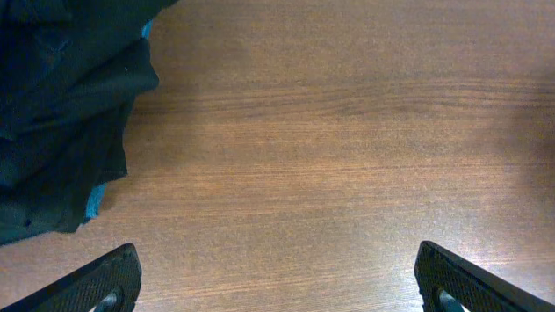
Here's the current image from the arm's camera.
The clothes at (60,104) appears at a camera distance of 18 cm.
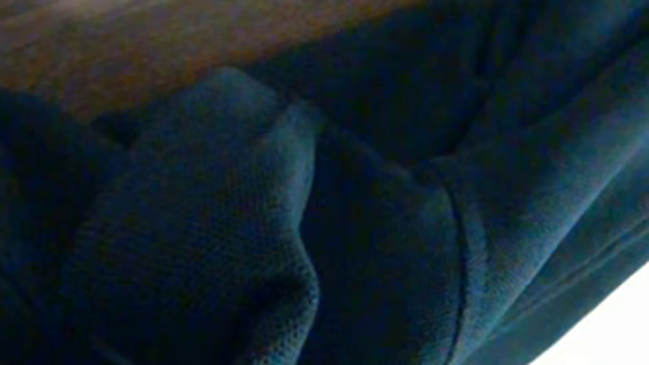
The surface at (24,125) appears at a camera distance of 13 cm.
